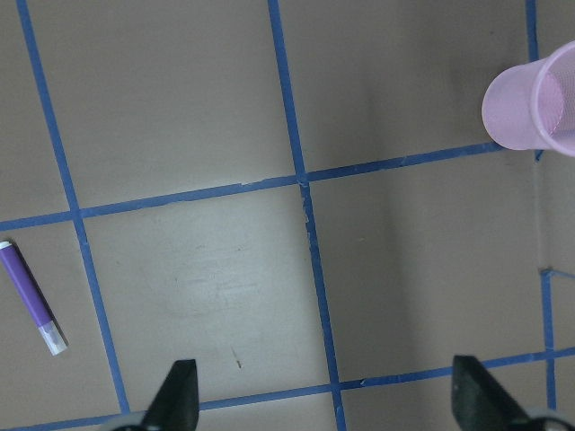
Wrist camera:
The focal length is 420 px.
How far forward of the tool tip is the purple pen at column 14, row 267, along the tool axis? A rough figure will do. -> 27 cm
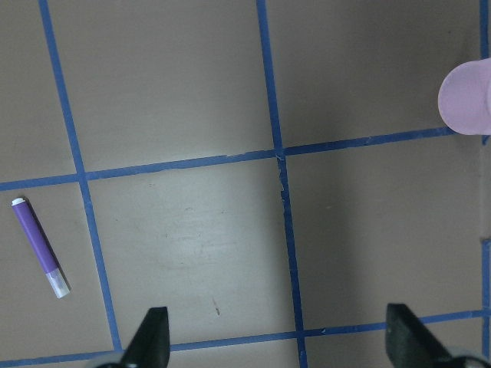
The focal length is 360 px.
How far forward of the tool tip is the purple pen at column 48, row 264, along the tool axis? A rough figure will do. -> 27 cm
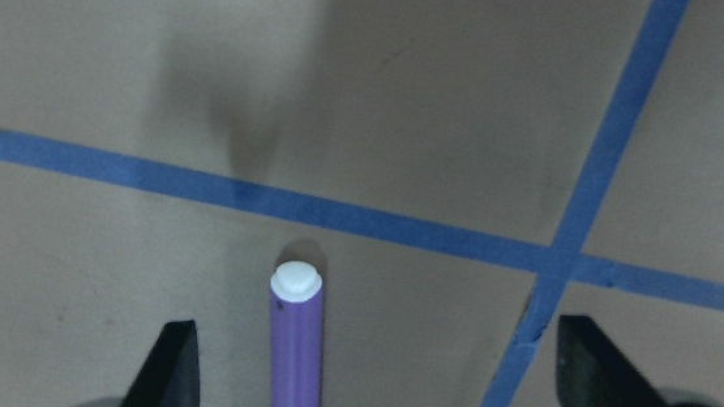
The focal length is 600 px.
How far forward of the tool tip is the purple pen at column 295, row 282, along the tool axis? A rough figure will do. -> 2 cm
